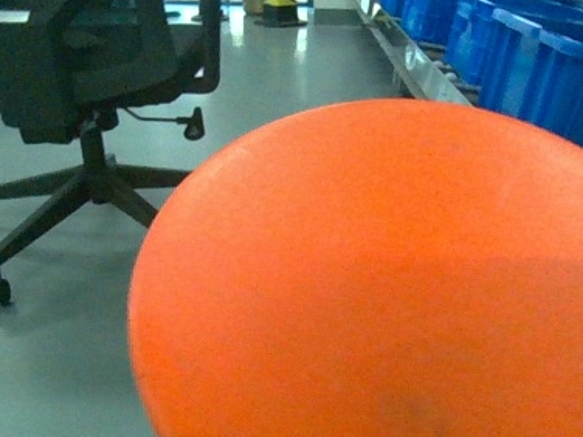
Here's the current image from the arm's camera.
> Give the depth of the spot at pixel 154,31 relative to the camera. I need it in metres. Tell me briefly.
Roughly 1.130 m from the viewpoint.
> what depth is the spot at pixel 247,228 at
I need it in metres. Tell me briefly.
0.074 m or so.
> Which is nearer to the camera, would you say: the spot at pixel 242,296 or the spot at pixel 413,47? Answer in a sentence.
It looks like the spot at pixel 242,296 is nearer.
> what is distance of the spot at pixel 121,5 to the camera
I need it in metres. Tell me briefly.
Approximately 1.123 m.
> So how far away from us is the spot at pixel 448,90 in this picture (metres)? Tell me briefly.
Around 1.218 m.
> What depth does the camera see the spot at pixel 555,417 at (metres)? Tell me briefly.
Maybe 0.059 m.
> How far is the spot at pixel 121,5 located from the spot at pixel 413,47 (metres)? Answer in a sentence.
My estimate is 0.760 m.
